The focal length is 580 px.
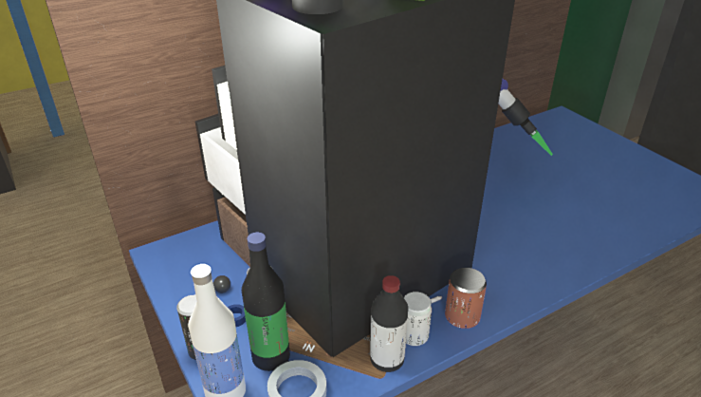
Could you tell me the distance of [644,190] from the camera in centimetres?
162.4

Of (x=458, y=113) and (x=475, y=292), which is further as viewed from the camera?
(x=475, y=292)

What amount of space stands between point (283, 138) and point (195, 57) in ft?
1.628

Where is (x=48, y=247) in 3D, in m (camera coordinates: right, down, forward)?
(-1.254, 0.203, 2.415)

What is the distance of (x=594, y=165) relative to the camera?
1.730 meters

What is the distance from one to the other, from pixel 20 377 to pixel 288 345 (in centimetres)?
124.5

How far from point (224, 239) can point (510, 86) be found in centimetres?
110.2

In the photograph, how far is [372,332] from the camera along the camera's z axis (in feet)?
3.578

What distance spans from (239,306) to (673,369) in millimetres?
1485

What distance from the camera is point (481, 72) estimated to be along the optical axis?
1.038 metres

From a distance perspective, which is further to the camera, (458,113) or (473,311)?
(473,311)

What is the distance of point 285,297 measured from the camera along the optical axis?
1.223 m

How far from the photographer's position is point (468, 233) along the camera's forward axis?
127.2 centimetres

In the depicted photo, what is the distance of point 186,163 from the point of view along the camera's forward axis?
4.799 feet

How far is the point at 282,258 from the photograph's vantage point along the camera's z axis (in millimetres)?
1161

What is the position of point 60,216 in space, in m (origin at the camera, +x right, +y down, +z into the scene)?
(-1.294, 0.078, 2.592)

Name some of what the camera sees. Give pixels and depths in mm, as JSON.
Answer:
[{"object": "bottle", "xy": [265, 309], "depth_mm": 1028}, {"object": "jar", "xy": [417, 318], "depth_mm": 1126}, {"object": "can", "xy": [465, 297], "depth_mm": 1159}]
